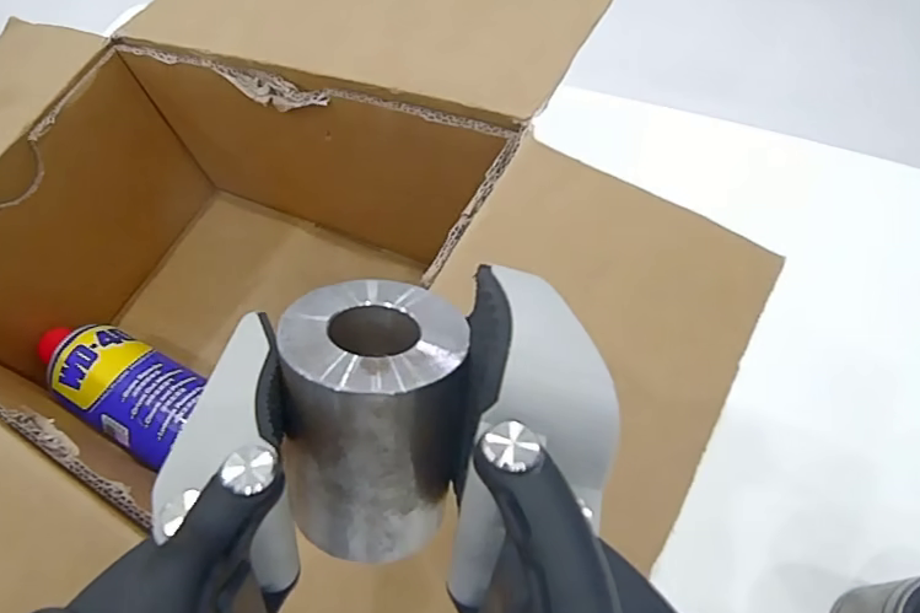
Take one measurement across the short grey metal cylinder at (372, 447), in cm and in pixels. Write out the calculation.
Physical span ≈ 5.9 cm
Endpoints: (372, 280), (372, 562)
Span in the image = 562 - 280 = 282 px
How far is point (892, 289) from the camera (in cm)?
34.5
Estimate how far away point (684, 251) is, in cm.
23.9
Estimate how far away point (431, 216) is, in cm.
37.3
